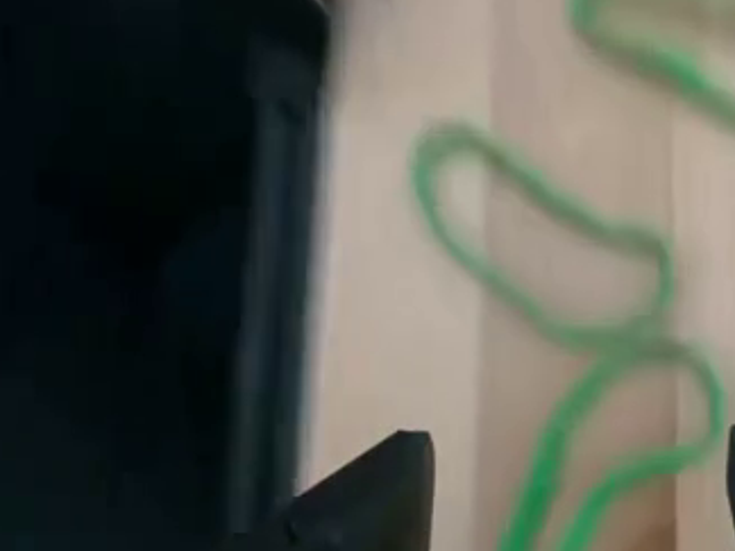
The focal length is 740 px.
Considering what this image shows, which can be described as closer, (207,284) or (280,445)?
(280,445)

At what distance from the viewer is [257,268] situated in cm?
20.8

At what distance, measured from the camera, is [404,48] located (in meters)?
0.204

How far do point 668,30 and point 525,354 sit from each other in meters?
0.088

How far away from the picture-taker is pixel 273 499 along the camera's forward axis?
190 millimetres

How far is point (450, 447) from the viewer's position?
0.573 ft

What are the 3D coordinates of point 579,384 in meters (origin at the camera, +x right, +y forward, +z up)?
(0.050, 0.165, -0.025)

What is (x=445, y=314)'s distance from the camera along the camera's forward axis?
183 millimetres

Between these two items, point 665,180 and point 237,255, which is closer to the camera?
point 665,180

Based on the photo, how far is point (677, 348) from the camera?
0.519 feet

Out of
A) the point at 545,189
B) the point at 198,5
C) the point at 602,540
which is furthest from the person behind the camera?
the point at 198,5

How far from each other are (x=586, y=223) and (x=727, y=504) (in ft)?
0.239

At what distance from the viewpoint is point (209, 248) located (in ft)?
0.720

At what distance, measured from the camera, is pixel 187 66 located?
0.231m

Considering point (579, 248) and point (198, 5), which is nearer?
point (579, 248)

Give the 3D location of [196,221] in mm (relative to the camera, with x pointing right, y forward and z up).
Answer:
(-47, 223, 15)

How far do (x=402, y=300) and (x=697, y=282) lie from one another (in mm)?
73

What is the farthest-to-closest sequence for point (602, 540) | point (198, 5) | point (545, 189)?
point (198, 5), point (545, 189), point (602, 540)

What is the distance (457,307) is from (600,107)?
2.41 inches

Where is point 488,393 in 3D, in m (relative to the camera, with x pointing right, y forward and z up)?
(0.029, 0.174, -0.028)

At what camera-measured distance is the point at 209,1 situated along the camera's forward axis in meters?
0.201

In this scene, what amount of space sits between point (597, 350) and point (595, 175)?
43 mm

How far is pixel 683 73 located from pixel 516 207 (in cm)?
5.2
